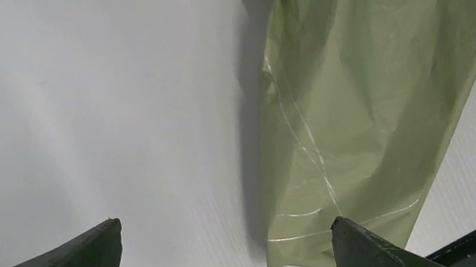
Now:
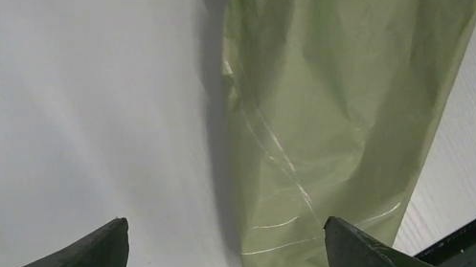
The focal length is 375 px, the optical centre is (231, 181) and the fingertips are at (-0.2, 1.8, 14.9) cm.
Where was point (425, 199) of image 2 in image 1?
[435, 205]
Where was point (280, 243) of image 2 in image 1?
[304, 232]
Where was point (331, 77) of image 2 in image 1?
[361, 80]
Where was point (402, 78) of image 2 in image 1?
[423, 87]
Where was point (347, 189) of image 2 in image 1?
[368, 185]
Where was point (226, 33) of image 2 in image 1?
[269, 34]
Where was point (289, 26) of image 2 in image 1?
[329, 31]
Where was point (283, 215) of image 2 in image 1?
[308, 206]
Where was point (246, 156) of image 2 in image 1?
[280, 146]
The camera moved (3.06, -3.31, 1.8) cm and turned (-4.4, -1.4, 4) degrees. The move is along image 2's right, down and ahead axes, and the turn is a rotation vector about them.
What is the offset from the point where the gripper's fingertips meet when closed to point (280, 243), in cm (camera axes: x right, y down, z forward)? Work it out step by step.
Match in image 1: (304, 232)
Lens distortion: small
With the camera's turn undone = (304, 232) rotated by (4.4, 1.4, -4) degrees = (315, 198)
Parallax in y = 198 - 243 = -45 px
Pixels from centre = 198 - 181 = 17 px
Depth = (focal length * move down - pixels from centre * move ahead) / parallax = (375 * (-3.31) - 17 * 1.8) / (-45) = (-1241.25 - 30.6) / (-45) = -1271.85 / (-45) = 28.3 cm
Right of the camera = (x - centre x) * depth / focal length = (280 - 231) * 28.3 / 375 = 3.7 cm
Down from the camera = (y - centre y) * depth / focal length = (243 - 181) * 28.3 / 375 = 4.7 cm
Offset = (right, down, depth) - fingertips = (3.7, 4.7, 28.3) - (-0.2, 1.8, 14.9) = (3.9, 2.9, 13.4) cm
Between the fingers? no
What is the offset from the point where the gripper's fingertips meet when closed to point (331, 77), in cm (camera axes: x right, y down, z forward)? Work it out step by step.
Match in image 1: (361, 80)
Lens distortion: small
With the camera's turn undone = (361, 80) rotated by (4.4, 1.4, -4) degrees = (366, 38)
Parallax in y = 38 - 77 = -39 px
Pixels from centre = 38 - 181 = -143 px
Depth = (focal length * move down - pixels from centre * move ahead) / parallax = (375 * (-3.31) - (-143) * 1.8) / (-39) = (-1241.25 - (-257.4)) / (-39) = -983.85 / (-39) = 25.2 cm
Right of the camera = (x - centre x) * depth / focal length = (331 - 231) * 25.2 / 375 = 6.7 cm
Down from the camera = (y - centre y) * depth / focal length = (77 - 181) * 25.2 / 375 = -7.0 cm
Offset = (right, down, depth) - fingertips = (6.7, -7.0, 25.2) - (-0.2, 1.8, 14.9) = (6.9, -8.8, 10.3) cm
Between the fingers? no
